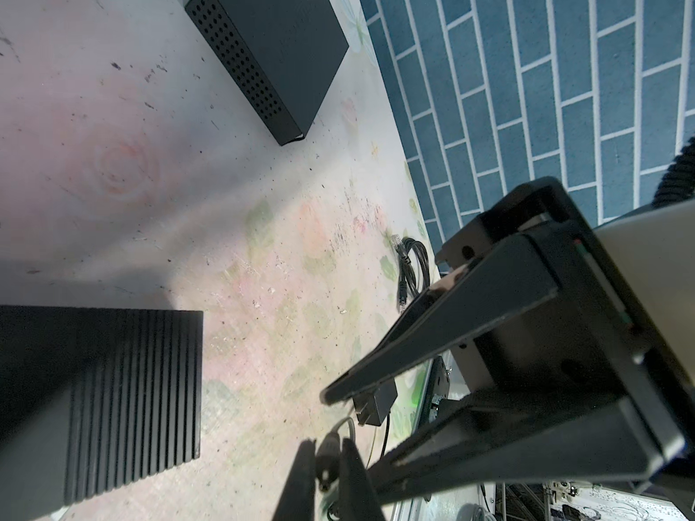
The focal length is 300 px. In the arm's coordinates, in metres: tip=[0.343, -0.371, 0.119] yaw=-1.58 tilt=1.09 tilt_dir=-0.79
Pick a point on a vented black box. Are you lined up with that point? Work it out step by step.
Vented black box: pixel (276, 38)
Where the gripper would land if it went straight down: (188, 421)
Gap right in the picture: about 0.043 m
Gap up in the picture: about 0.242 m
Picture right, in the arm's axes = (cos(yaw), sin(yaw)) = (cos(-1.58), sin(-1.58)) = (-0.009, -1.000)
Picture up, in the arm's axes = (-sin(yaw), cos(yaw)) = (1.000, -0.009)
Move = gap right * picture right + gap up * picture up = 0.043 * (-0.009, -1.000) + 0.242 * (1.000, -0.009) = (0.242, -0.045) m
Target = tip + move = (0.343, -0.371) + (0.242, -0.045) = (0.585, -0.416) m
Distance to move = sqrt(0.242^2 + (-0.045)^2) = 0.246 m
Lined up (within 0.02 m)? 0.246 >= 0.02, so no
